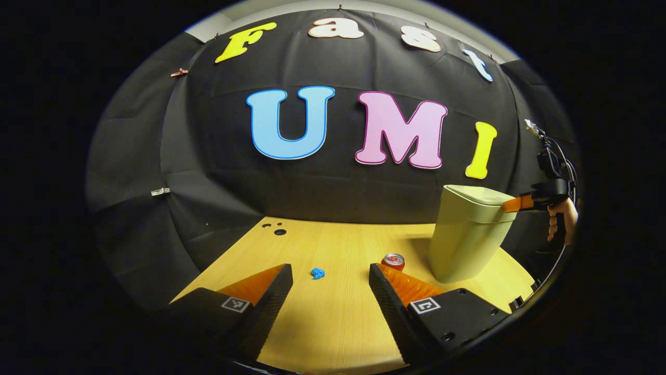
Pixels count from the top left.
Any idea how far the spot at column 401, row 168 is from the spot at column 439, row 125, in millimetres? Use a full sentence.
distance from the spot at column 401, row 168 to the spot at column 439, row 125 is roughly 259 millimetres
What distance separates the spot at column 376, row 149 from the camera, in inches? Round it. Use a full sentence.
Relative to the camera, the spot at column 376, row 149 sits at a depth of 23 inches.
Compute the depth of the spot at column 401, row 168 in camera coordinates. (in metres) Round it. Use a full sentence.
Measured from the camera, the spot at column 401, row 168 is 0.60 metres away.
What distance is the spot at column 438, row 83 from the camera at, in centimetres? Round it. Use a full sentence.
The camera sees the spot at column 438, row 83 at a depth of 41 centimetres.
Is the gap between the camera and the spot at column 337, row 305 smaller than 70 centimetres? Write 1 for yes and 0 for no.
1
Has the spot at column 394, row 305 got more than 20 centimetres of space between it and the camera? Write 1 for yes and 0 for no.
0
